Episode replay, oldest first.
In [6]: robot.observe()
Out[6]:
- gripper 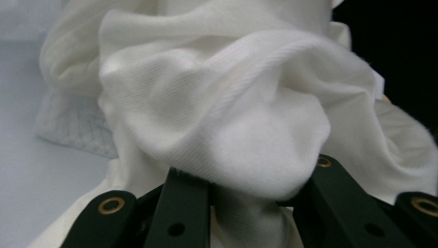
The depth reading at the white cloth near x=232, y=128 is 0.067 m.
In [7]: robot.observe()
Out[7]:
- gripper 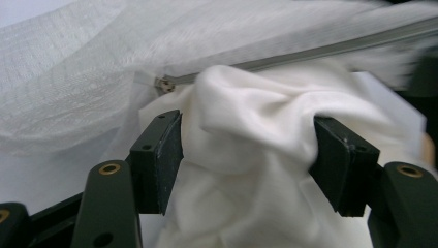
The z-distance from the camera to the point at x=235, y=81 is 0.095 m.
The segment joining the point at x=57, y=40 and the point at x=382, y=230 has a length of 0.245 m.
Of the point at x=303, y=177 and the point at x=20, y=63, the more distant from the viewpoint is the point at x=20, y=63.
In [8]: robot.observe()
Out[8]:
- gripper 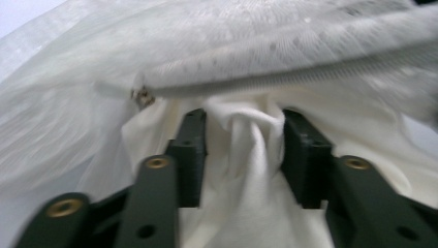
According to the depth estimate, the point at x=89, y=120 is 0.173 m from the camera.
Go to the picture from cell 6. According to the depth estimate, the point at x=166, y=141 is 0.071 m from the camera.
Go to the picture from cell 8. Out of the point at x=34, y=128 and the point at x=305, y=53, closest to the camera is the point at x=305, y=53.
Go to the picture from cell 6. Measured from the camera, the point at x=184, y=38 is 0.077 m away.
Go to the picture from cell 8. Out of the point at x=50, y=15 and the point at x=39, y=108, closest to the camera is the point at x=39, y=108.
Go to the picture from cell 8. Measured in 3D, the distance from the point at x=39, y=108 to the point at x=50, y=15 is 0.091 m.
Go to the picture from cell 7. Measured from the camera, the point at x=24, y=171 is 0.142 m away.
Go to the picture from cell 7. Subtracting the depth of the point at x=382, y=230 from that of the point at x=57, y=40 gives 0.125 m.
